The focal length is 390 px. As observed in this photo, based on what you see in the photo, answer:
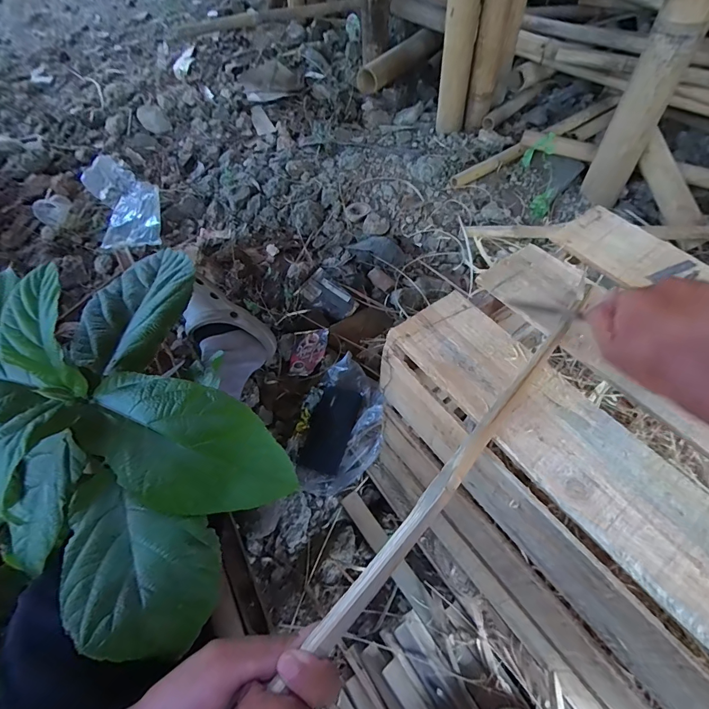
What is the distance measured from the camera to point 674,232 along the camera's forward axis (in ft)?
3.061

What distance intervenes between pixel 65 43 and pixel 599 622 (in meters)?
2.346

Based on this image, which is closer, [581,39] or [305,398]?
[305,398]

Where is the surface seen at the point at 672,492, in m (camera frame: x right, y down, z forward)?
(0.243, 0.105, 0.296)

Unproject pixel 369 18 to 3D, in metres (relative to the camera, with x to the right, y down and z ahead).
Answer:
(0.049, -1.123, 1.298)

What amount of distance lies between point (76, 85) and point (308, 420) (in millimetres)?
1571

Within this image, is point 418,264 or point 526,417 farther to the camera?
point 418,264

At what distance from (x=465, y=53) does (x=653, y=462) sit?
1.167 m

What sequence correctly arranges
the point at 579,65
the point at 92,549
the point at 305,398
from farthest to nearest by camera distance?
the point at 579,65 → the point at 305,398 → the point at 92,549

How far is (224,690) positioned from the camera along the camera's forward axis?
210 millimetres

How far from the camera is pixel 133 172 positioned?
1142mm

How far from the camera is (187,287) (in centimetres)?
47.2

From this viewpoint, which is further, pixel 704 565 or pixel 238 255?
pixel 238 255

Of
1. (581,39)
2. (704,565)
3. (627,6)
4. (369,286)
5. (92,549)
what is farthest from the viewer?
(627,6)

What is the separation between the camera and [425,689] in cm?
51.7

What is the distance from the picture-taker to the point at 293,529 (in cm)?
64.2

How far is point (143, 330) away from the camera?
435 mm

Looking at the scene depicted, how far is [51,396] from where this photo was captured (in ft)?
1.182

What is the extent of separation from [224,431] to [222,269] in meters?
0.656

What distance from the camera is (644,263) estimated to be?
0.432 meters

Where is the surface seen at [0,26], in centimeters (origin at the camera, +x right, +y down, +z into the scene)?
(-148.5, -137.4, 162.7)

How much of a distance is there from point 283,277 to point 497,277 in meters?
0.624

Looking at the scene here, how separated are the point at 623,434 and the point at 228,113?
4.724 ft
